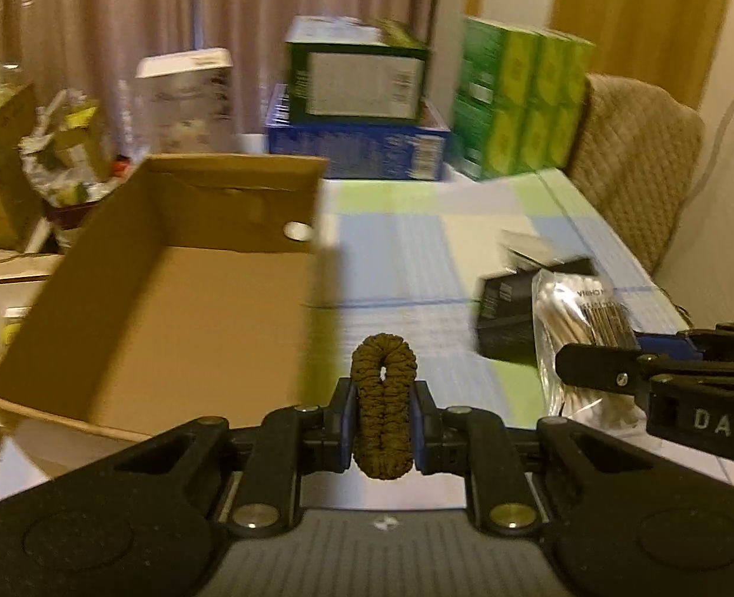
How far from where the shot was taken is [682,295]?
3.142 ft

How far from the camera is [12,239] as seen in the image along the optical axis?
897mm

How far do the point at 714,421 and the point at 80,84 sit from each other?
74.64 inches

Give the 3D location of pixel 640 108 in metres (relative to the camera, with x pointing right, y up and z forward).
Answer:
(0.594, 0.411, 0.756)

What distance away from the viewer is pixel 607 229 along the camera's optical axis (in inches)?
24.94

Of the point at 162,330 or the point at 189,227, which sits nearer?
the point at 162,330

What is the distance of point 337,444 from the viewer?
0.317 feet

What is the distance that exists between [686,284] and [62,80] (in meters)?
2.209

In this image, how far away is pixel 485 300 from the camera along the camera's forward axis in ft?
1.413

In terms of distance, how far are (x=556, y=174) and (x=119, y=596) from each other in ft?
2.828

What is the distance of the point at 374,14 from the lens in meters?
1.312

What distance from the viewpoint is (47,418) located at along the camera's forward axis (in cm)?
19.4

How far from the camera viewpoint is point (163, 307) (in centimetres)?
43.9

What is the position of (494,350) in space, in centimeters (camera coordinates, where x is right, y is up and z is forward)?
(12.5, -5.2, 41.9)

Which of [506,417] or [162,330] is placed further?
[162,330]

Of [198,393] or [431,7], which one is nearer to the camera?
[198,393]

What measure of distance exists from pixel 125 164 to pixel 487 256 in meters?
1.079
